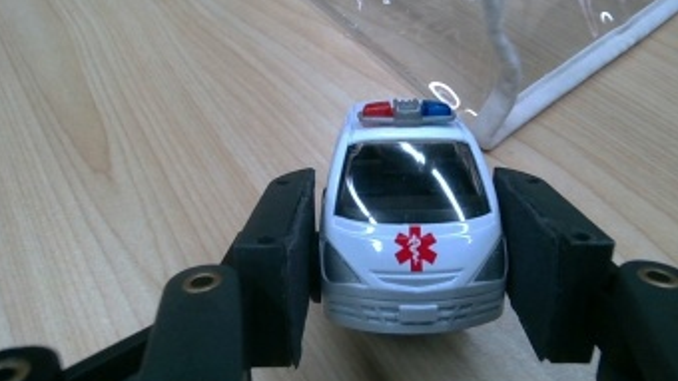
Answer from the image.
From the image, the width of the white toy ambulance is estimated at 3 centimetres.
The camera sees the white toy ambulance at a depth of 8 centimetres.
